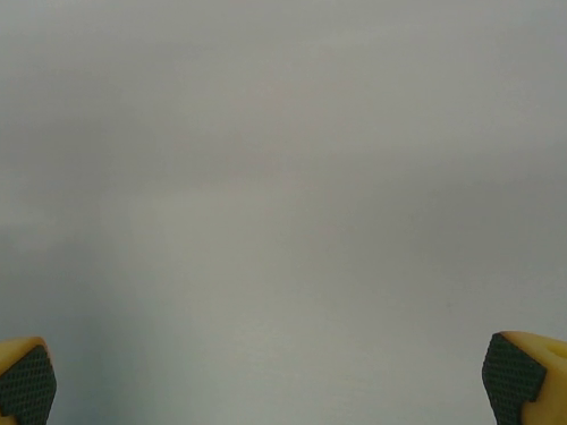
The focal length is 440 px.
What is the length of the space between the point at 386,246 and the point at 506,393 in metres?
0.16

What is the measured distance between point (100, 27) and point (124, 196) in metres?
0.20

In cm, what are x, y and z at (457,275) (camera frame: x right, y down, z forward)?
(8.9, 3.2, 23.3)

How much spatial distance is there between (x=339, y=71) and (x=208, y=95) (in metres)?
0.10

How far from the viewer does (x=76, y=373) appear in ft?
0.95

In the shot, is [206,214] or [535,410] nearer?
[535,410]

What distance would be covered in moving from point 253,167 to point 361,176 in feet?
0.24

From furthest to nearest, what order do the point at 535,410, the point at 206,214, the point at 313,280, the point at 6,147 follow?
the point at 6,147, the point at 206,214, the point at 313,280, the point at 535,410

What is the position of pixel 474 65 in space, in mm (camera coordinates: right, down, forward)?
(116, -89, 267)

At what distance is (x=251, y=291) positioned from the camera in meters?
0.27

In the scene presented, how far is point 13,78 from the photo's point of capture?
0.44 meters

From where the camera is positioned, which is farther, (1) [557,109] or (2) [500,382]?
(1) [557,109]

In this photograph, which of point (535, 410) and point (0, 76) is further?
point (0, 76)

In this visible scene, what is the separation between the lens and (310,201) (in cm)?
27.9

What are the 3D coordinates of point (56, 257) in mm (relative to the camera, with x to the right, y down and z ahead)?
(-175, 35, 335)

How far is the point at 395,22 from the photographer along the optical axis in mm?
298

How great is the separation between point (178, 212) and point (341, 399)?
162 millimetres

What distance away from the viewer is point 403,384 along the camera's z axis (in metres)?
0.22

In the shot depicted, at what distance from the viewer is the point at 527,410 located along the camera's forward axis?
85 millimetres

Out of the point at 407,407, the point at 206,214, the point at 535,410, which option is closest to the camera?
the point at 535,410

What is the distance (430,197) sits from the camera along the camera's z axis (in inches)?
9.93

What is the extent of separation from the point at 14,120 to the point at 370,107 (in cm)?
34.3

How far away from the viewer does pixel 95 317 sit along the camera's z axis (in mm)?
303
